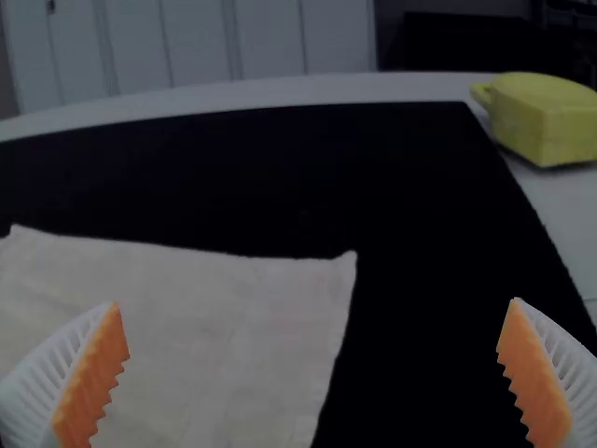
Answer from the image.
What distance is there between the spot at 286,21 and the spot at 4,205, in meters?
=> Roughly 3.062 m
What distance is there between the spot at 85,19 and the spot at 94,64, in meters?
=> Roughly 0.409 m
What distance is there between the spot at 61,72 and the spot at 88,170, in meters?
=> Roughly 3.573 m
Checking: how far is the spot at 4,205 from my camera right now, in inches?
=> Roughly 24.9 in
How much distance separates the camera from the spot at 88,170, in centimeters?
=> Roughly 70.3 cm
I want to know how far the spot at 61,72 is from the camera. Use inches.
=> Roughly 141.7 in
